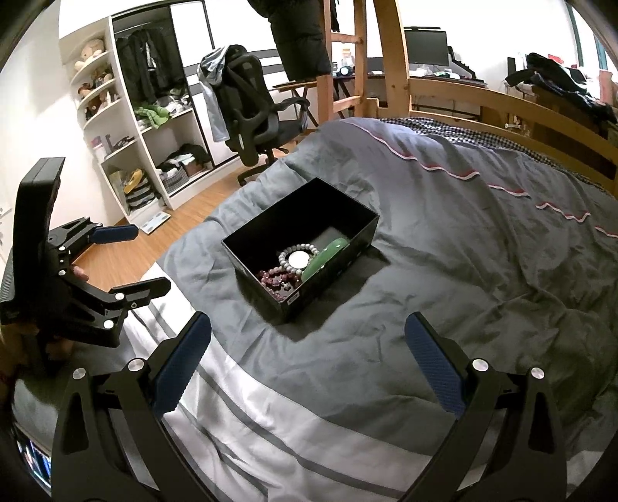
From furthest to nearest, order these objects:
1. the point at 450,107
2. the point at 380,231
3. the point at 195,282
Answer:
the point at 450,107 > the point at 380,231 > the point at 195,282

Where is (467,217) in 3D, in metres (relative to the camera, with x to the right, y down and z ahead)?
(0.263, -0.051, 0.330)

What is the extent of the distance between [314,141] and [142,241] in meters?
1.788

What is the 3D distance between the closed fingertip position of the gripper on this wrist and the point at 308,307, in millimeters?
170

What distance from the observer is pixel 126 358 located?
176 millimetres

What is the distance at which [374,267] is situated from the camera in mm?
326

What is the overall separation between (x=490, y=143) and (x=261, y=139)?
127.8 centimetres

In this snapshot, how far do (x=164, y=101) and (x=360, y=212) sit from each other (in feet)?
7.408

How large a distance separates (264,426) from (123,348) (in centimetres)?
17.1

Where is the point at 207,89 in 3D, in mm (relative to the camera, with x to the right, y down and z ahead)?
(-606, -951, 1097)

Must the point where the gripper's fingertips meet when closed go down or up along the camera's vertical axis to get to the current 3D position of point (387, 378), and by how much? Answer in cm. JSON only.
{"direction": "down", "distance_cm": 9.4}

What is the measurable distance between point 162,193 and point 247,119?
1.099 metres

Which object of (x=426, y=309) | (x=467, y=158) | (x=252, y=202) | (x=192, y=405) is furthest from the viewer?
(x=467, y=158)

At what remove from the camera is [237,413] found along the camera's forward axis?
18.3 cm

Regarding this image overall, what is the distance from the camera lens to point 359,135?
1.494 ft

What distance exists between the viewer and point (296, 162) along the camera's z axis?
40.3 centimetres

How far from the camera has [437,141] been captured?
1.775 feet

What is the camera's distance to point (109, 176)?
144.1 centimetres

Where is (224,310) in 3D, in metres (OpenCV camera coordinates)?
(-0.108, 0.079, 0.284)

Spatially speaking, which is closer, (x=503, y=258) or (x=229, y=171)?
(x=503, y=258)

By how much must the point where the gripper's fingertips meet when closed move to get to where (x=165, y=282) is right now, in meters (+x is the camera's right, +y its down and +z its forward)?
(-0.118, -0.010, 0.038)

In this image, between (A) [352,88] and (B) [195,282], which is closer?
(B) [195,282]

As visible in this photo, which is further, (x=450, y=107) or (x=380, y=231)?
(x=450, y=107)

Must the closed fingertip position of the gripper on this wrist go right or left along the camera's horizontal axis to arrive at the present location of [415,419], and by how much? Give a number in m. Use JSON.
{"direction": "right", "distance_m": 0.094}

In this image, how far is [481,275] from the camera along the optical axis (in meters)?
0.264

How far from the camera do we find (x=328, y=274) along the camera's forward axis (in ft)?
0.945

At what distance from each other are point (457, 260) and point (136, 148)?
2.356 m
